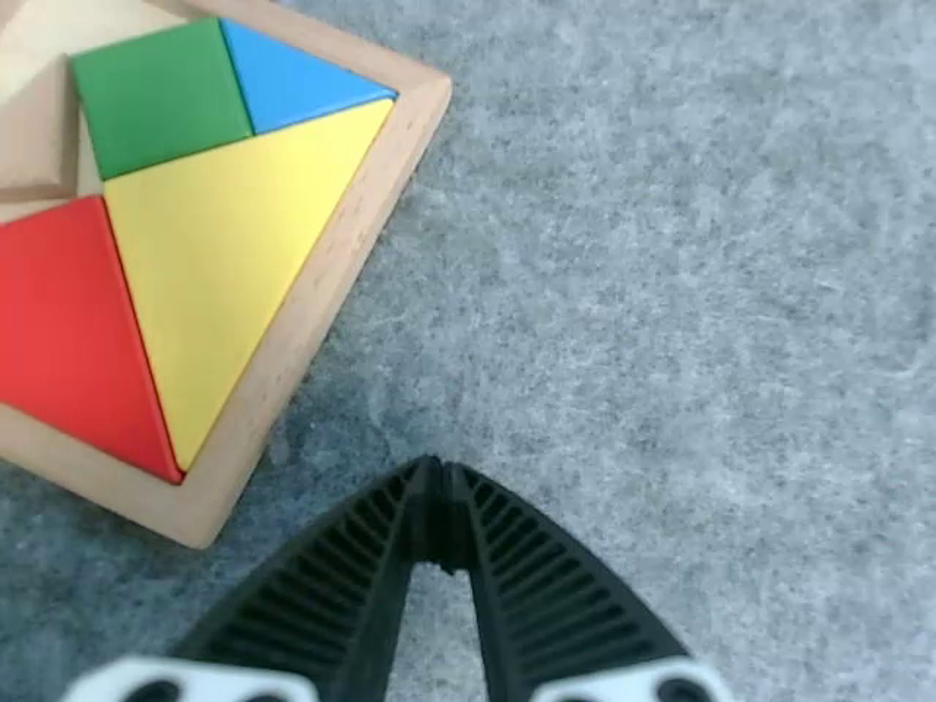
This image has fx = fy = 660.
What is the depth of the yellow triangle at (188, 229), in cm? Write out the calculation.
Physical size ≈ 4.7 cm
Edge pixels: (106, 183), (288, 285)
Size in pixels = √((288 - 106)² + (285 - 183)²) = 209 px
Distance from the camera = focal length · physical size / size in pixels = 660 · 4.7 / 209 = 14.8 cm
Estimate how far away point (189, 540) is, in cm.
13.1
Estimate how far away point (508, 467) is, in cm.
14.4
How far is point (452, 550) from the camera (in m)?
0.117
